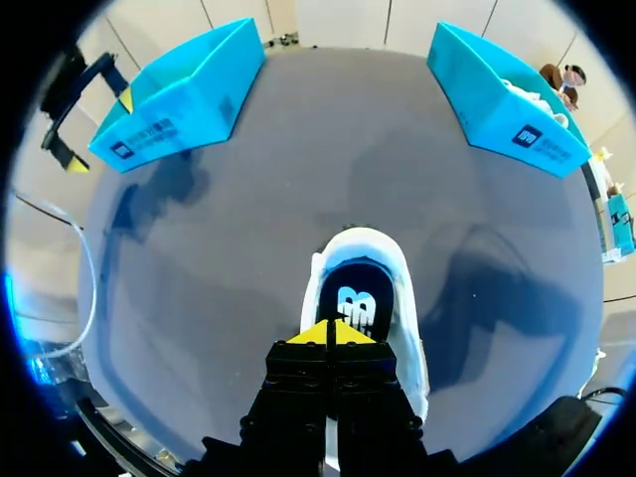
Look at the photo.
[request] How far into the scene is point 312,347, counting from the camera?
[reply] 3.3 in
[request] Estimate the camera's range to the smooth dark insole at 359,303.
[reply] 5.7 in
[request] camera to point 303,98 distance pls
[reply] 11.9 in
[request] distance camera point 188,353
[reply] 8.5 in
[request] What is the distance between the smooth dark insole at 359,303 and point 188,353, measured point to point?
[reply] 10.3 in
[request] Which object has the greater depth, point 184,229 or point 224,364?
[reply] point 184,229
[request] I want to know how far point 278,225 is from the camera.
[reply] 9.9 in
[request] From where this photo was taken, how far away is point 479,314?
[reply] 8.6 in
